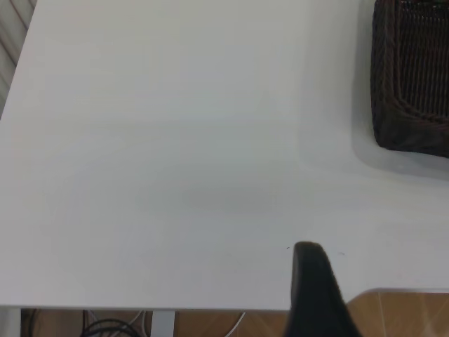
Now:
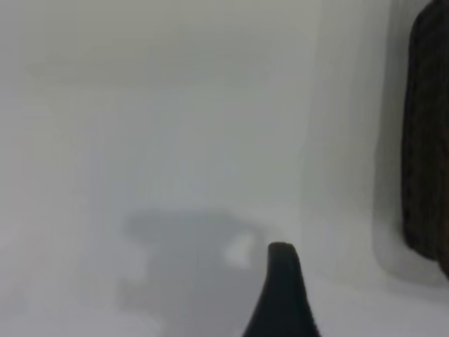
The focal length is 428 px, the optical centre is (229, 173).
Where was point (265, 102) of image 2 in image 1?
[274, 55]
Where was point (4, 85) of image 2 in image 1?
[93, 42]
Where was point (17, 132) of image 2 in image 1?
[99, 69]
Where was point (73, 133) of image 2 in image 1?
[137, 71]
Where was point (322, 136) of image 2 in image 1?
[315, 76]
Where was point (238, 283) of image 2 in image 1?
[253, 166]
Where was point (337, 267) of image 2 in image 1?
[329, 157]
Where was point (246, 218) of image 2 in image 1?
[259, 125]
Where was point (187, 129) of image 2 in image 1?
[218, 70]
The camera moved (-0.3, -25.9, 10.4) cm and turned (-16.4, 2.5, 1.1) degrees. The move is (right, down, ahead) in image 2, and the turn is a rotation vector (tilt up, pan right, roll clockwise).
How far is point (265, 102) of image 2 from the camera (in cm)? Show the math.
Match in image 1: (274, 55)
Lens distortion: small
Corrected for the turn = (274, 55) rotated by (16.4, -2.5, -1.1) degrees = (256, -93)
Disparity in y = -93 - 102 = -195 px
Pixels from centre = -93 - 173 = -266 px
Depth = (focal length * move down - pixels from centre * move ahead) / disparity = (428 * (-25.9) - (-266) * 10.4) / (-195) = (-11085.2 - (-2766.4)) / (-195) = -8318.8 / (-195) = 42.7 cm
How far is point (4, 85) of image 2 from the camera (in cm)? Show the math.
Match in image 1: (93, 42)
Lens distortion: small
Corrected for the turn = (93, 42) rotated by (16.4, -2.5, -1.1) degrees = (46, -110)
Disparity in y = -110 - 85 = -195 px
Pixels from centre = -110 - 173 = -283 px
Depth = (focal length * move down - pixels from centre * move ahead) / disparity = (428 * (-25.9) - (-283) * 10.4) / (-195) = (-11085.2 - (-2943.2)) / (-195) = -8142 / (-195) = 41.8 cm
